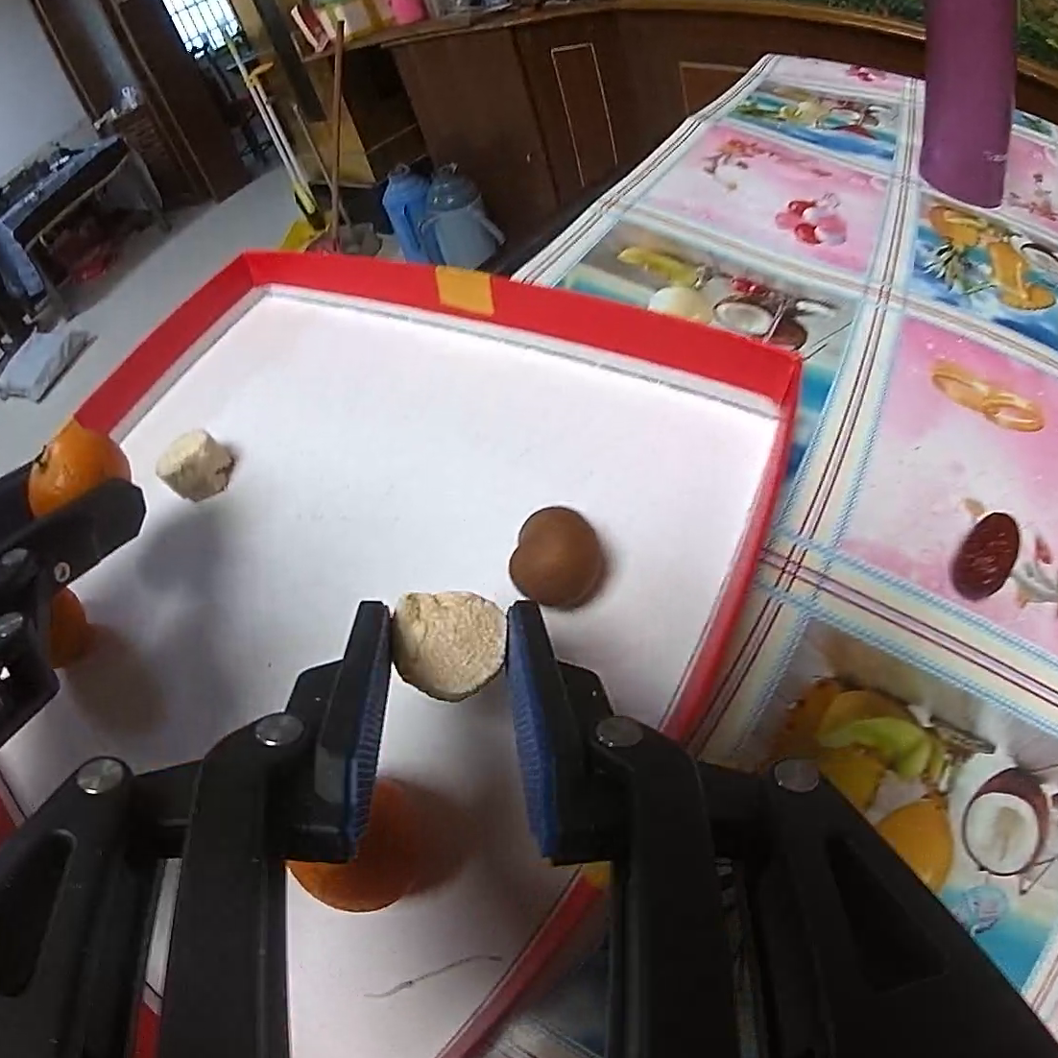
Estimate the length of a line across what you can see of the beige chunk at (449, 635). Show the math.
Physical size ≈ 2.3 cm
Endpoints: (449, 591), (449, 702)
Size in the image = 702 - 591 = 111 px
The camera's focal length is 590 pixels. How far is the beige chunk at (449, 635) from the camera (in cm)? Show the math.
Depth = focal length × physical size / size in the image = 590 × 2.3 / 111 = 12.2 cm
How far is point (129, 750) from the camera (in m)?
0.155
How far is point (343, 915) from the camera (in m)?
0.116
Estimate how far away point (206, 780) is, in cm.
6.4
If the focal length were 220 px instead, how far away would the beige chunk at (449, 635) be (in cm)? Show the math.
Depth = focal length × physical size / size in the image = 220 × 2.3 / 111 = 4.6 cm
